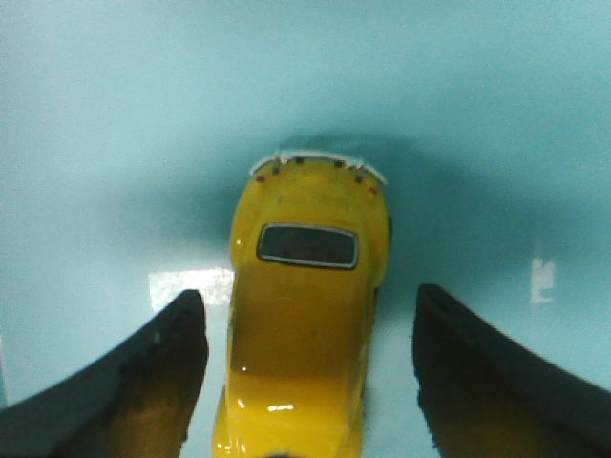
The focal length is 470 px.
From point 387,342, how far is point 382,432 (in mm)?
33

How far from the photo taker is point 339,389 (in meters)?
0.109

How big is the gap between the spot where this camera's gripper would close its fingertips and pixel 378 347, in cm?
4.9

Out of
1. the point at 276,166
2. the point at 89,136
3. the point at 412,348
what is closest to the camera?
the point at 412,348

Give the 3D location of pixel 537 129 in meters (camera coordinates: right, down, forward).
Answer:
(0.068, -0.024, 0.140)

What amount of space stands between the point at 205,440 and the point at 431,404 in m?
0.099

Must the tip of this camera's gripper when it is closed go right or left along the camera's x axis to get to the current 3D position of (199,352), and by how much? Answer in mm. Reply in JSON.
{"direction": "left", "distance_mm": 26}

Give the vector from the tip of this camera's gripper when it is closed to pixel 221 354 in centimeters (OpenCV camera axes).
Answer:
(-2.9, 1.6, 4.5)

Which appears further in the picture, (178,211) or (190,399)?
(178,211)

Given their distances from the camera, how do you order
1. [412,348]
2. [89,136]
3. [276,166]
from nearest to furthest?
[412,348] < [276,166] < [89,136]

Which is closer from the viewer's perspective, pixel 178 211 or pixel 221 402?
pixel 221 402

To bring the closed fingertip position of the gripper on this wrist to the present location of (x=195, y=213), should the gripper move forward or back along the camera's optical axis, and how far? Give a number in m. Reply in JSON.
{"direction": "forward", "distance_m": 0.038}

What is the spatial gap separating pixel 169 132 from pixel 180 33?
30 millimetres

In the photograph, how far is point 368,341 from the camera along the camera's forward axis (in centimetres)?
13.5

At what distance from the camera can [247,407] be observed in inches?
4.30

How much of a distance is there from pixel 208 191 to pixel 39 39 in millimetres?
70

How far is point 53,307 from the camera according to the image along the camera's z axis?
165 mm

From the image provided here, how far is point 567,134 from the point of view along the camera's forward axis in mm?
140

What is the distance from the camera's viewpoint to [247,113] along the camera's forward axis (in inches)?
5.78

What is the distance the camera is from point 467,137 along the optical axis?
14.2 centimetres

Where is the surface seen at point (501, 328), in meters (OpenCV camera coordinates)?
(0.062, 0.038, 0.151)

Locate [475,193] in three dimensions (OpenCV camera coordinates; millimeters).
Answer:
(52, -5, 145)

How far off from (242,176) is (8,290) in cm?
9.2

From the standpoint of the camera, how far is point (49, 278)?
16.3cm

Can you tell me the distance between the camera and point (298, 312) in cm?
11.0

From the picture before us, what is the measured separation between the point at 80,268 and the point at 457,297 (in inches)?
4.95

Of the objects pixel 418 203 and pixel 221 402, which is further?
pixel 418 203
